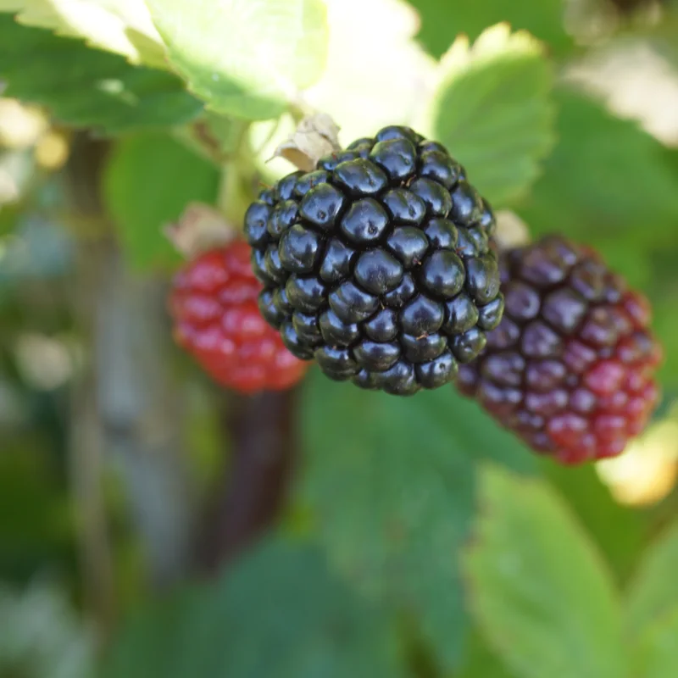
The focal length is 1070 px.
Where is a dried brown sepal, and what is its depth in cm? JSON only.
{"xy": [199, 230], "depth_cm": 10.5}
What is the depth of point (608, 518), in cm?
16.6
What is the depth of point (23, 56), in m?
0.098
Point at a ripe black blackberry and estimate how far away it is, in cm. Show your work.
Position in the image: (380, 263)
Edges: (316, 169), (453, 378)
Size in the image = sqrt((453 - 316)**2 + (378 - 169)**2) = 250 px
True size ~ 2.0 cm
Distance from the camera = focal length * true size / size in the image = 1070 * 2.0 / 250 = 8.6 cm
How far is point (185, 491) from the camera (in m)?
0.177
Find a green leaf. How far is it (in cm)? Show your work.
Position in the image: (399, 494)
Edges: (369, 392), (447, 664)
Size in the image = sqrt((447 - 369)**2 + (664 - 392)**2) = 283 px
True size ~ 3.9 cm
Distance from the camera = focal length * true size / size in the image = 1070 * 3.9 / 283 = 14.7 cm
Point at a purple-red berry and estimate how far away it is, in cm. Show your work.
Position in the image: (568, 354)
Edges: (547, 237), (585, 459)
Size in the image = sqrt((585 - 547)**2 + (459 - 237)**2) = 225 px
True size ~ 2.1 cm
Distance from the camera = focal length * true size / size in the image = 1070 * 2.1 / 225 = 10.0 cm
